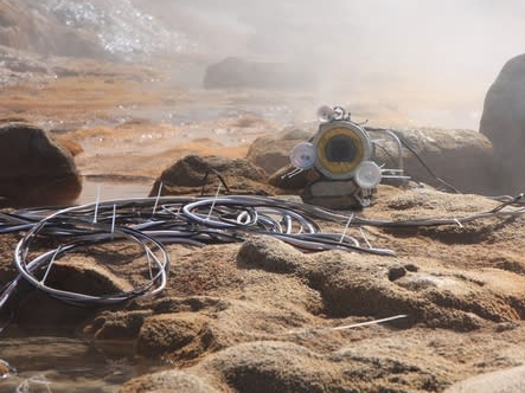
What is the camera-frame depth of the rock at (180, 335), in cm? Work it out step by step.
Edges: (137, 337), (214, 337)
Physical size parallel to the image plane ≈ 30.7 cm
Size in pixels = 214 - 137 = 77 px
Focal length ≈ 910 px
Depth = focal length × physical size / size in pixels = 910 × 30.7 / 77 = 362.8 cm
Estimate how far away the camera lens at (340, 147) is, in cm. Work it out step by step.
Edges: (324, 149), (357, 149)
Physical size parallel to the image plane ≈ 21.3 cm
Size in pixels = 357 - 324 = 33 px
Depth = focal length × physical size / size in pixels = 910 × 21.3 / 33 = 587.4 cm
